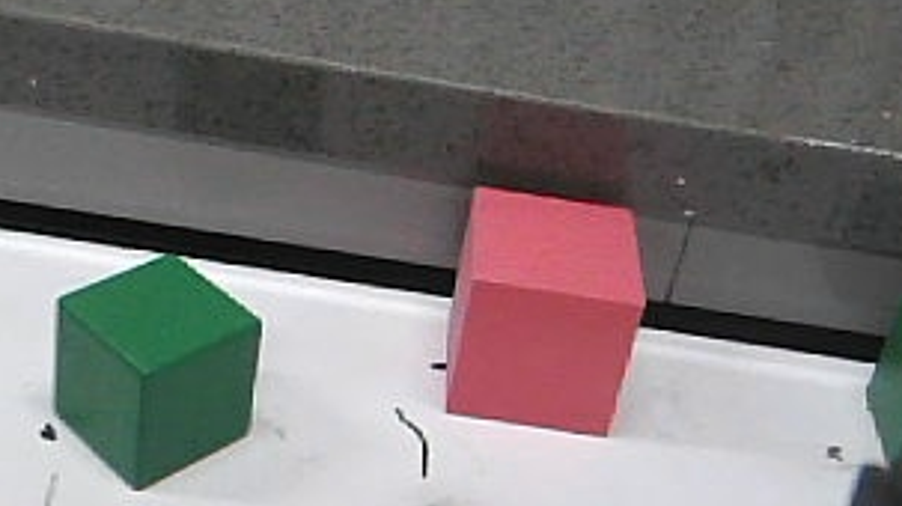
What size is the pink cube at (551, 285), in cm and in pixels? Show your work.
Physical size: about 8.1 cm
Opposite edges: (530, 424), (564, 201)
Size in the image = sqrt((564 - 530)^2 + (424 - 201)^2) = 226 px
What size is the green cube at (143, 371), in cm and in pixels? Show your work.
Physical size: about 7.5 cm
Opposite edges: (57, 414), (254, 316)
Size in the image = sqrt((254 - 57)^2 + (414 - 316)^2) = 220 px
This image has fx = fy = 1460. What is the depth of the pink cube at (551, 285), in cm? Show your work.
Depth = focal length * physical size / size in the image = 1460 * 8.1 / 226 = 52.3 cm
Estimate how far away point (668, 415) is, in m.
0.53
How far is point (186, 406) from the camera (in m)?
0.46
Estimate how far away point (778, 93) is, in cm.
55.3
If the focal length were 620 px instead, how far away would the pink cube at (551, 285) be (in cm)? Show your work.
Depth = focal length * physical size / size in the image = 620 * 8.1 / 226 = 22.2 cm
